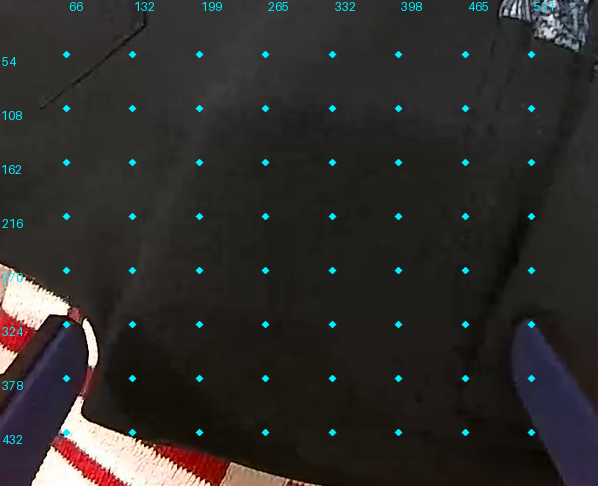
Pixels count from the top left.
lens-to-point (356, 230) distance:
0.12 meters
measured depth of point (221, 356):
0.12 meters
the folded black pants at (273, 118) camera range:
0.12 meters
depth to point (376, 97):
0.12 meters
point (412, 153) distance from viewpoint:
0.12 meters
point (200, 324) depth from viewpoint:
0.12 meters
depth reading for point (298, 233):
0.12 meters
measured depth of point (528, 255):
0.12 meters
